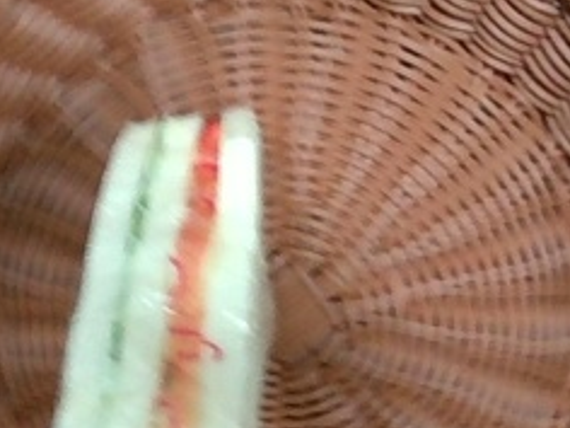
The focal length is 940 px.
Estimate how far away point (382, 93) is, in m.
0.319
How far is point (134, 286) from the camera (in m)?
0.269
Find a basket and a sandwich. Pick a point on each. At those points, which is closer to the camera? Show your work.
Basket: pixel (561, 395), depth ≈ 33.2 cm
Sandwich: pixel (158, 371), depth ≈ 25.5 cm
Comparison: 25.5 < 33.2
Closer to the camera: sandwich
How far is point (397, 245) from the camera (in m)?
0.327
